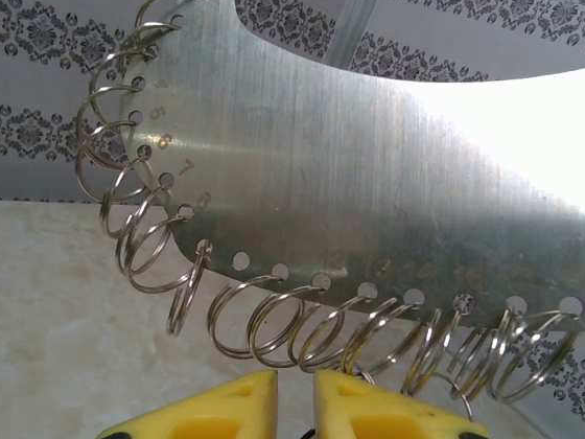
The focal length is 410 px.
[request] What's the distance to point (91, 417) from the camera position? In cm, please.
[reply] The depth is 31.6 cm.
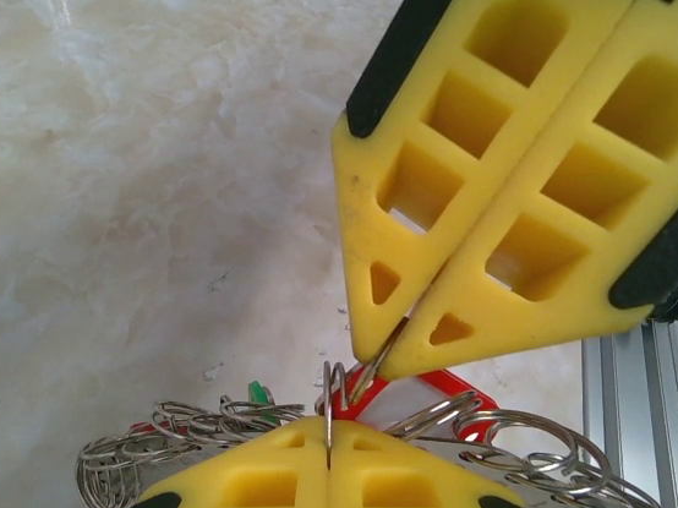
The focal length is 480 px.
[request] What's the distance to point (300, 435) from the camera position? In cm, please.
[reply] The depth is 8.3 cm.
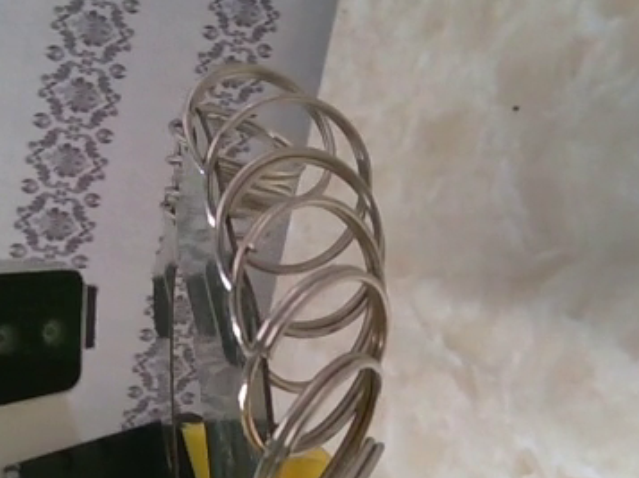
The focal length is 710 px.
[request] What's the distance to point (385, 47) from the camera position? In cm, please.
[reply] The depth is 57.4 cm.
